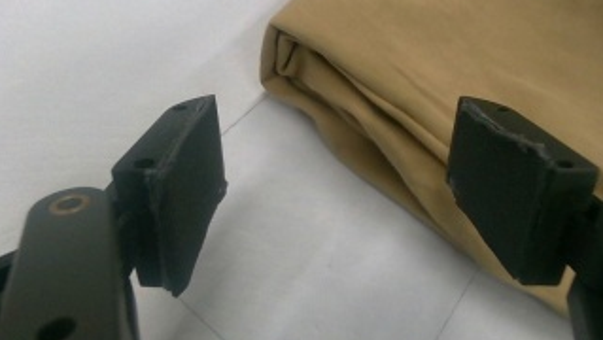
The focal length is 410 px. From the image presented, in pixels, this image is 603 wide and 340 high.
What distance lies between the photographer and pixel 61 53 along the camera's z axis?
5.59 inches

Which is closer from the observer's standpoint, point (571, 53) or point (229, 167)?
point (229, 167)

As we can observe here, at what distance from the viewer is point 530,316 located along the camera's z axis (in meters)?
0.131

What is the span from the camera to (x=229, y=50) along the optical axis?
0.155 m

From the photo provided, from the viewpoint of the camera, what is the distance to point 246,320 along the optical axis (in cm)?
11.7

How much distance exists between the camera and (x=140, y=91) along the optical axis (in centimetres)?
14.1

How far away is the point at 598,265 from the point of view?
0.227 feet

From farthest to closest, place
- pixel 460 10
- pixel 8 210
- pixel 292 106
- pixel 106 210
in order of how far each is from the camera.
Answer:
pixel 460 10 → pixel 292 106 → pixel 8 210 → pixel 106 210

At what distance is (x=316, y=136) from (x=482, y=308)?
7.8 cm

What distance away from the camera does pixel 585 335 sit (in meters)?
0.067

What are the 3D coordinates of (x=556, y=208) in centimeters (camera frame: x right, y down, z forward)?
(4.9, 0.7, 7.7)

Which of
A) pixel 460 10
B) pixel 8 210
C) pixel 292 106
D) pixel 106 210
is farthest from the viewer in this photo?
pixel 460 10

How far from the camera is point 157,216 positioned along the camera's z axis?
77 millimetres

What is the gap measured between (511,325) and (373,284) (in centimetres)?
4.6

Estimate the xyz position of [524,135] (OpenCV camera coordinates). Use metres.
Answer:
(0.047, -0.007, 0.085)

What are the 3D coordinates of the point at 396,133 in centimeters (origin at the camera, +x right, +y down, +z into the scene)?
(3.0, -1.2, 13.0)

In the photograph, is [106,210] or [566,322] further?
[566,322]

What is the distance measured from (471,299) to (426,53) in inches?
3.50

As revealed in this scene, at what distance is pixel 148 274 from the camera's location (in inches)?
3.20

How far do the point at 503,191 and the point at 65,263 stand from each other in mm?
83

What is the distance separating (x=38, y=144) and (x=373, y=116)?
10.4 cm

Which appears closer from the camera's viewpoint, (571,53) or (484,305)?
(484,305)
